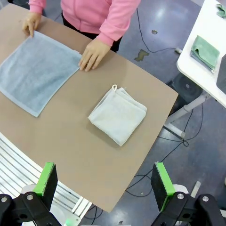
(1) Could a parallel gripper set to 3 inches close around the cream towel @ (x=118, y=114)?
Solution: nope
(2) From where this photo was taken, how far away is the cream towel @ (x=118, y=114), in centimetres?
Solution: 65.2 centimetres
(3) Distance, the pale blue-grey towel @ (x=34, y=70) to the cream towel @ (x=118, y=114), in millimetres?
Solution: 421 millimetres
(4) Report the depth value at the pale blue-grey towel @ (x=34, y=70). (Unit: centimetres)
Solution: 70.4 centimetres
